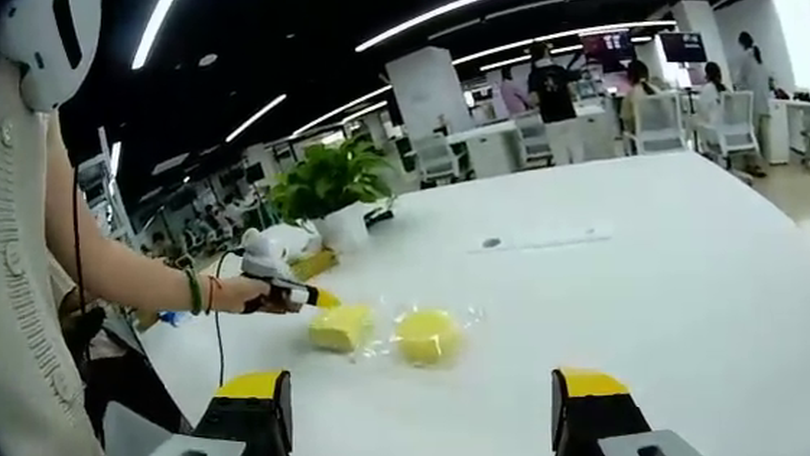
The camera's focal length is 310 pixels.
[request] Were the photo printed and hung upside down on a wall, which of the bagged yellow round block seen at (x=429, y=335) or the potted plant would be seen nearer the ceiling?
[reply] the bagged yellow round block
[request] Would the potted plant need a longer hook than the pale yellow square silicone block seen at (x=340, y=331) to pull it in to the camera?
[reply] yes
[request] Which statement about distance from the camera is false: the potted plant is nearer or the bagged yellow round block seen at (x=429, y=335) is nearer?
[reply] the potted plant is nearer
